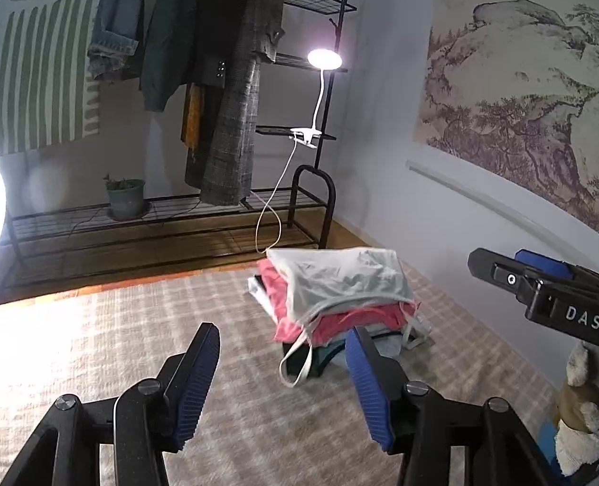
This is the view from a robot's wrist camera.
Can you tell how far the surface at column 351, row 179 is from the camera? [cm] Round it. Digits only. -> 168
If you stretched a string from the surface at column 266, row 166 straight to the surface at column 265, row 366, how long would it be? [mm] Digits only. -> 1404
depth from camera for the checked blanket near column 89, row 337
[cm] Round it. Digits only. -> 36
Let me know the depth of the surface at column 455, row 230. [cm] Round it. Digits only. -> 112
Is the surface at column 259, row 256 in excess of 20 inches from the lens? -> yes
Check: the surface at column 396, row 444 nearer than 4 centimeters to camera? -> no
